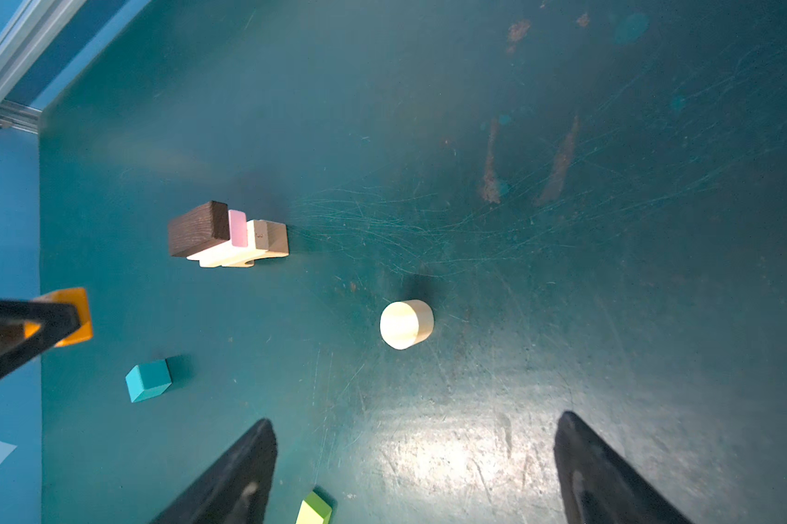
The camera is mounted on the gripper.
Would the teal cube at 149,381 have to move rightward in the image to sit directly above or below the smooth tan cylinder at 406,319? yes
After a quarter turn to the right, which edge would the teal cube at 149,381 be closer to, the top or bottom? top
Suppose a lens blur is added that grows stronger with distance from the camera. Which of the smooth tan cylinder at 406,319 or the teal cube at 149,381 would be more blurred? the teal cube
